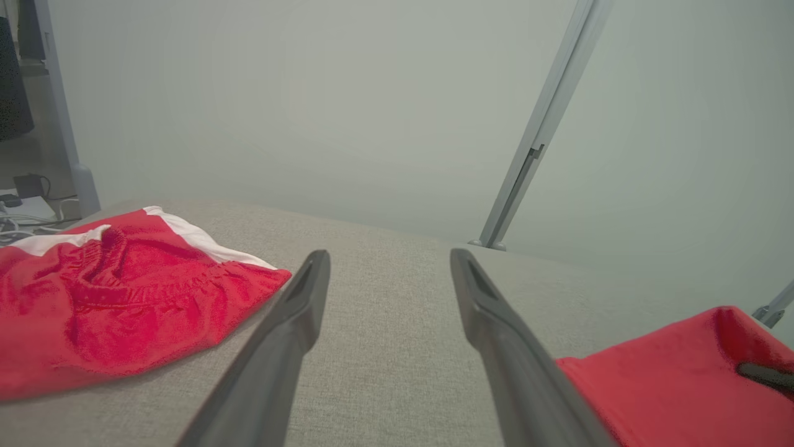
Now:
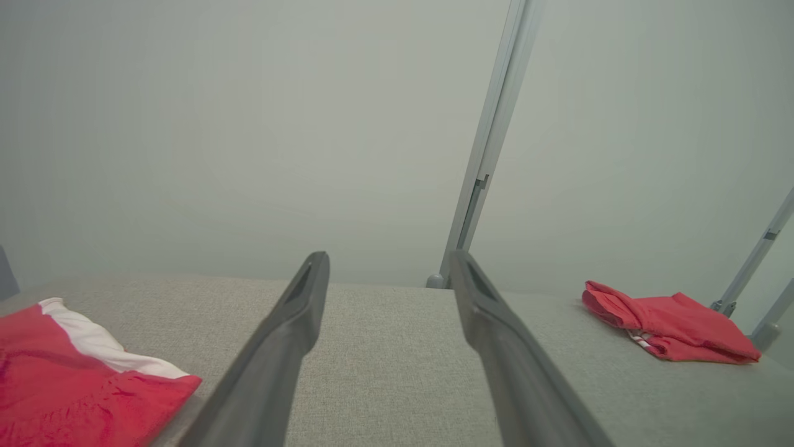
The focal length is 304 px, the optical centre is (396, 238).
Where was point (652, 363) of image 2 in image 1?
hidden
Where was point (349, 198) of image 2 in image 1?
[402, 154]
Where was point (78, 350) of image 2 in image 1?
[187, 242]
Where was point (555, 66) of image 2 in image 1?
[630, 32]
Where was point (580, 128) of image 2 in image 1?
[647, 102]
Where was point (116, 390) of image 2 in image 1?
[226, 272]
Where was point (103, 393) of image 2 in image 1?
[214, 273]
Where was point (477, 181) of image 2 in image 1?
[531, 150]
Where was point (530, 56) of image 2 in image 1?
[605, 20]
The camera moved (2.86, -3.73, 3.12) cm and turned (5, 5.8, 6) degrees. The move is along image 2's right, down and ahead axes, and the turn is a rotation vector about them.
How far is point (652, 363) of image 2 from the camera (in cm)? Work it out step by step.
Same point in image 1: hidden, so can't triangulate
Depth by eye: about 36.0 cm
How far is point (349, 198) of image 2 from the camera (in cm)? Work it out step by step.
Same point in image 1: (402, 154)
Lens distortion: small
Corrected for the turn = (402, 154) rotated by (-5, -5.8, -6) degrees = (364, 183)
Disparity in x = 364 - 349 = 15 px
Pixels from centre = 364 - 396 = -32 px
Depth = (focal length * move right - pixels from centre * move ahead) / disparity = (304 * 2.86 - (-32) * 3.12) / 15 = (869.44 - (-99.84)) / 15 = 969.28 / 15 = 64.6 cm
